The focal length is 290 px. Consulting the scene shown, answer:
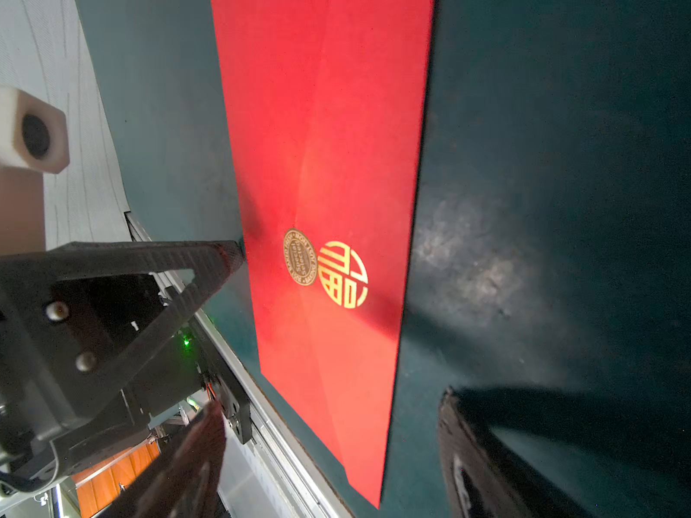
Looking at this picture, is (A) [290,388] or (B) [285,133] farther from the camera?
(A) [290,388]

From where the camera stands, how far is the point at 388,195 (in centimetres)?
8.8

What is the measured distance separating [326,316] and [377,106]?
0.082 metres

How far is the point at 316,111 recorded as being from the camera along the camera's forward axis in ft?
0.319

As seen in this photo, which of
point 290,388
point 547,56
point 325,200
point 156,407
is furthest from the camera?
point 156,407

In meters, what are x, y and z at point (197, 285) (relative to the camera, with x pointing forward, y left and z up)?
(0.125, 0.066, -0.011)

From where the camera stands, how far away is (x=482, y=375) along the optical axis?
0.279ft

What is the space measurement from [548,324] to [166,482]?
3.84 inches

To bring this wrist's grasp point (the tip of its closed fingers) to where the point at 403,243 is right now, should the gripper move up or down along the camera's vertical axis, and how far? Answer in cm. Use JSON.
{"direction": "up", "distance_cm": 5.4}

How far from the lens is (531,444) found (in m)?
0.081

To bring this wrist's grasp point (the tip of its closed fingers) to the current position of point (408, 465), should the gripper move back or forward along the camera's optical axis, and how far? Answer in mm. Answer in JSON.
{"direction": "forward", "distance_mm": 25}

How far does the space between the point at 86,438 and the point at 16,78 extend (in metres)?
0.390

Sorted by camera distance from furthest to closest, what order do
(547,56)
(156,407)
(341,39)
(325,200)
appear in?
(156,407) → (325,200) → (341,39) → (547,56)

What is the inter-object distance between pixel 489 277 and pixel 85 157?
1.741 feet

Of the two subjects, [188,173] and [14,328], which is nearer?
[14,328]

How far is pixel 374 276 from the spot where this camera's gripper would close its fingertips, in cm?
4.7

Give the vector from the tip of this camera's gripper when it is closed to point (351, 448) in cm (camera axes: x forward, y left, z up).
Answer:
(5.3, -0.9, -4.0)

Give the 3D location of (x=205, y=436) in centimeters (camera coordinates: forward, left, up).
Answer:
(8.5, 4.2, -5.0)

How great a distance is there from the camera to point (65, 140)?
12.9cm

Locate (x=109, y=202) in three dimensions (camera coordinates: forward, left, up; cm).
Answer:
(43.1, 37.3, 8.4)

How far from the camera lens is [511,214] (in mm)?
68

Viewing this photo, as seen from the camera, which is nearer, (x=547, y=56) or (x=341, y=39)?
(x=547, y=56)

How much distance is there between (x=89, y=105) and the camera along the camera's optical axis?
14.34 inches

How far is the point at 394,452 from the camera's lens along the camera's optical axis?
12.5cm

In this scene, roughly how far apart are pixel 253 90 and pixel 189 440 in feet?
0.395

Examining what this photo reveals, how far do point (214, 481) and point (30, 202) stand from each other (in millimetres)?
142

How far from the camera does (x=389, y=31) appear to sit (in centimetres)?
7.3
